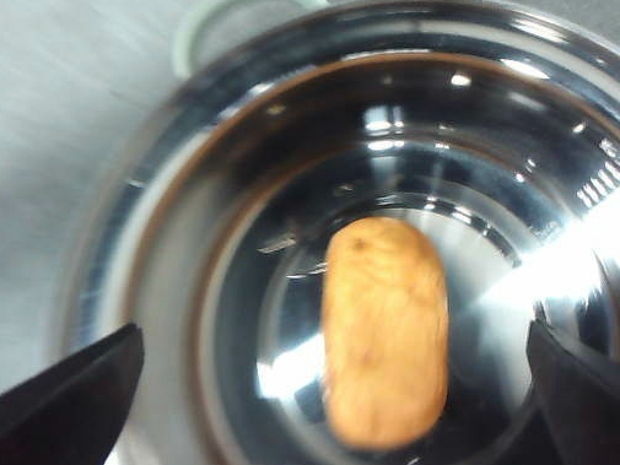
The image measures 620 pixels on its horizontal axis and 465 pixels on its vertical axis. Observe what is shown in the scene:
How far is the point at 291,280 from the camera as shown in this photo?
0.892 ft

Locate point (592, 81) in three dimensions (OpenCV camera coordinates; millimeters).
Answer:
(91, -49, 174)

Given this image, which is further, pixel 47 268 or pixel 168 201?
pixel 47 268

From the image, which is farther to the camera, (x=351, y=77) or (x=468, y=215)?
(x=468, y=215)

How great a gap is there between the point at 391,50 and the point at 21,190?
255 millimetres

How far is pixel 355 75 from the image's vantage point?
0.684 feet

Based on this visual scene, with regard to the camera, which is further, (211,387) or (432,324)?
(211,387)

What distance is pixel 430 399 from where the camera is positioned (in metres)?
0.202

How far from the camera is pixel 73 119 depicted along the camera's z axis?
13.81 inches

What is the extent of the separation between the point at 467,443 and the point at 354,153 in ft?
0.444

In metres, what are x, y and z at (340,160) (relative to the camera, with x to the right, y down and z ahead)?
(0.014, -0.033, 0.248)

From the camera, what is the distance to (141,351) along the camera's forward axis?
111 millimetres

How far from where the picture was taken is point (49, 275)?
0.331 metres

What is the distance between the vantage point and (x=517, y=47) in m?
0.181

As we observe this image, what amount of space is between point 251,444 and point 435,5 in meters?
0.193

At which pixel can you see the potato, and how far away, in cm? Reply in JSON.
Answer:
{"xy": [384, 330], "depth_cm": 20.1}

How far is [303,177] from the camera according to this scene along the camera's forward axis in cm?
25.1

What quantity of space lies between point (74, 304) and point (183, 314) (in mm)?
59
